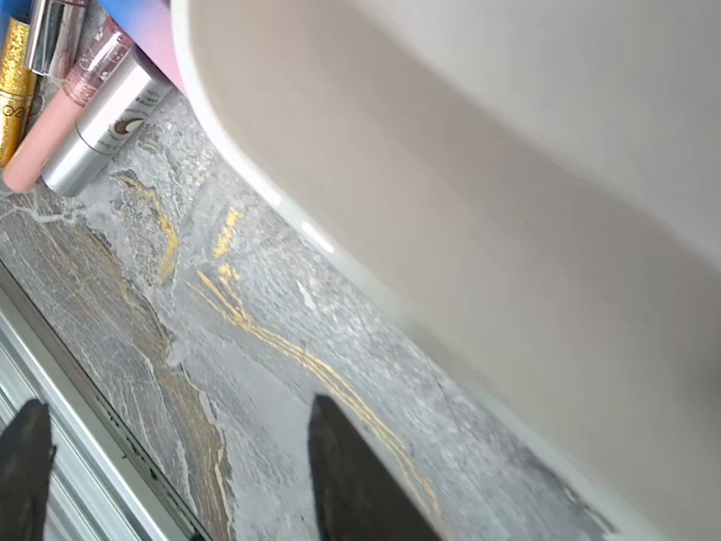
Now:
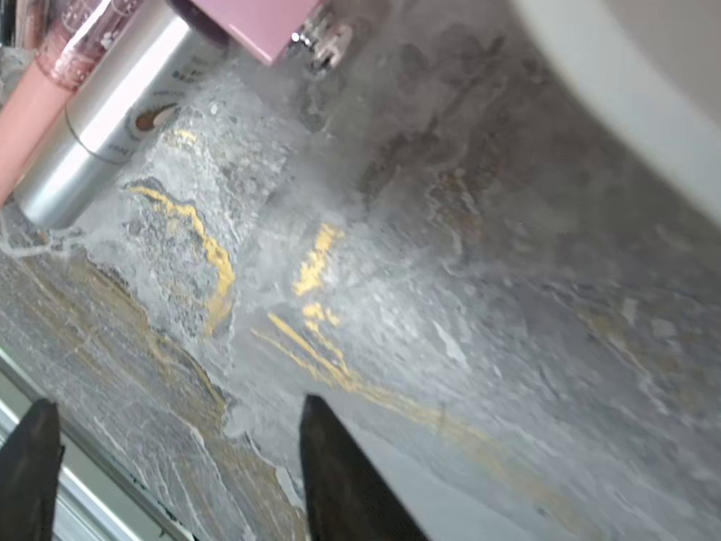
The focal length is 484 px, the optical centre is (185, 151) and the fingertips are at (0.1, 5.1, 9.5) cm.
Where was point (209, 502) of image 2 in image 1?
[154, 421]
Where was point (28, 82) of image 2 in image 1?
[57, 99]
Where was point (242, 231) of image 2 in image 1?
[183, 210]
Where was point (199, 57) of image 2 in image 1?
[153, 91]
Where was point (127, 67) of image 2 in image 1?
[112, 93]
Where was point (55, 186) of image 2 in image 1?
[66, 167]
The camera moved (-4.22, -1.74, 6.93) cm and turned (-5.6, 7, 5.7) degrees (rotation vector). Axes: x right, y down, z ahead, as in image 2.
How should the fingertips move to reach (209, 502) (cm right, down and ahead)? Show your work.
Match in image 1: (154, 421)
Lens distortion: small
With the camera's turn undone = (154, 421) rotated by (5.6, -7, -5.7) degrees = (121, 369)
Parallax in y = 369 - 502 = -133 px
Pixels from centre = 369 - 151 = 218 px
Depth = (focal length * move down - pixels from centre * move ahead) / parallax = (484 * (-1.74) - 218 * 6.93) / (-133) = (-842.16 - 1510.74) / (-133) = -2352.9 / (-133) = 17.7 cm
Right of the camera ~ 0.9 cm
Down from the camera ~ 12.0 cm
Offset = (right, down, depth) - fingertips = (0.9, 12.0, 17.7) - (0.1, 5.1, 9.5) = (0.8, 6.9, 8.2) cm
If I closed now, would that point be between the fingertips? no
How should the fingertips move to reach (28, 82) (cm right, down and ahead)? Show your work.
Match in image 1: (57, 99)
Lens distortion: small
With the camera's turn undone = (57, 99) rotated by (5.6, -7, -5.7) degrees = (-18, 64)
Parallax in x = -18 - 28 = -46 px
Pixels from centre = -18 - 185 = -203 px
Depth = (focal length * move right - pixels from centre * move ahead) / parallax = (484 * (-4.22) - (-203) * 6.93) / (-46) = (-2042.48 - (-1406.79)) / (-46) = -635.69 / (-46) = 13.8 cm
Right of the camera ~ -4.4 cm
Down from the camera ~ -1.8 cm
Offset = (right, down, depth) - fingertips = (-4.4, -1.8, 13.8) - (0.1, 5.1, 9.5) = (-4.5, -6.9, 4.3) cm
If I closed now, would that point be between the fingertips? no
